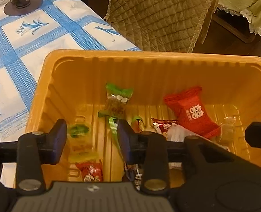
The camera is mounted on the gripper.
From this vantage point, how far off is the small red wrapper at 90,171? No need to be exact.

About 0.19 meters

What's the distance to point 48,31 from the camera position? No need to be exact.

About 0.32 meters

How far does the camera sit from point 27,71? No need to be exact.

About 0.27 meters

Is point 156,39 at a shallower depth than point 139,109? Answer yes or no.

No

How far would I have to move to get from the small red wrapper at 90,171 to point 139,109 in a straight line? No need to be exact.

About 0.10 meters

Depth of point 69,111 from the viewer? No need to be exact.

About 0.23 meters

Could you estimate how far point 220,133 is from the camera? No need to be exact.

About 0.24 meters

